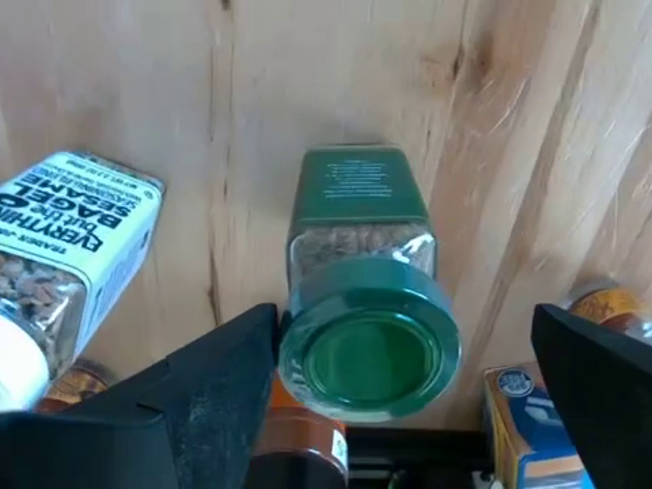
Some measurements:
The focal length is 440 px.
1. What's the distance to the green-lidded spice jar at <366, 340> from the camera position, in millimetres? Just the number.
101
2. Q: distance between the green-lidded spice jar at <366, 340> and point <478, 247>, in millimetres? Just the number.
131
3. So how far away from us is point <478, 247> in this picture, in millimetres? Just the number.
212
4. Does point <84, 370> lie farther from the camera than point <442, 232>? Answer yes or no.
Yes
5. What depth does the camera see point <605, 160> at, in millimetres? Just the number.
188
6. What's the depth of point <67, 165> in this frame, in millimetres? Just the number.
173
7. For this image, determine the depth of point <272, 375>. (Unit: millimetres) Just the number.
101
